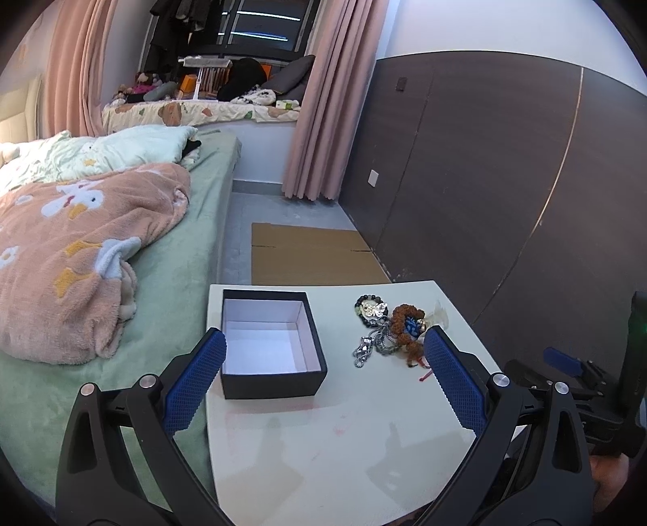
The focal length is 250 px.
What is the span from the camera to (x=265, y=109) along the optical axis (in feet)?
4.808

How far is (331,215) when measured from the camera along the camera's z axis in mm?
1771

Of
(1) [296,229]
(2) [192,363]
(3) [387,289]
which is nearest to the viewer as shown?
(2) [192,363]

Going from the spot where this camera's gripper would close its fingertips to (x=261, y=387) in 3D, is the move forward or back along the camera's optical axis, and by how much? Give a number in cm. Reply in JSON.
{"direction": "forward", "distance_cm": 9.2}

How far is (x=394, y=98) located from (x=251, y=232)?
46.10 inches

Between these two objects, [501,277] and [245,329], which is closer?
[245,329]

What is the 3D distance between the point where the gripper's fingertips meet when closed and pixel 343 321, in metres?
0.251

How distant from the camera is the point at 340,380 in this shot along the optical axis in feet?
0.945

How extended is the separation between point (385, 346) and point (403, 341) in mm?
34

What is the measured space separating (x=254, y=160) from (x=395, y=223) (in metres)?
1.101

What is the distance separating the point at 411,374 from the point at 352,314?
13.4 centimetres

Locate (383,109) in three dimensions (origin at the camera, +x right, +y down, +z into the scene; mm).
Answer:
(372, -950, 1340)

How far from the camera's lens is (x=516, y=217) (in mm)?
612

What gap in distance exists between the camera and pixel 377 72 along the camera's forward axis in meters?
1.372

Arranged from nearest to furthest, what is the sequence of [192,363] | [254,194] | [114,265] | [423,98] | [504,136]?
[192,363], [114,265], [504,136], [423,98], [254,194]

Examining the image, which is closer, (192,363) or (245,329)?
(192,363)

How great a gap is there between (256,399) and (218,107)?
1.750 meters

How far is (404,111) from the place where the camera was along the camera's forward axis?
1142mm

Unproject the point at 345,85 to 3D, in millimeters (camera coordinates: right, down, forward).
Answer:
(140, -1149, 1346)

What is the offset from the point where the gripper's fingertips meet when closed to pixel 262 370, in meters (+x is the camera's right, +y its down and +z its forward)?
(-0.074, 0.097, 0.140)

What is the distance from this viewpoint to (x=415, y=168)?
3.597 ft

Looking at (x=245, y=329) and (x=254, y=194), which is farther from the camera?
(x=254, y=194)

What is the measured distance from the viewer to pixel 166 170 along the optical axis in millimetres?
532

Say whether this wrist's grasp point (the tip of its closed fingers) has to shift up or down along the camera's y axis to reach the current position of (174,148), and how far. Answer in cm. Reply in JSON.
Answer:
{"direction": "up", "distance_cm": 40.7}

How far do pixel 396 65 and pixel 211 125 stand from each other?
1.283 m

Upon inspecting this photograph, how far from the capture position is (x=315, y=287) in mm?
420

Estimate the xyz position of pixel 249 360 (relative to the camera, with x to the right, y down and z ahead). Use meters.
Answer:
(-0.091, 0.123, 0.276)
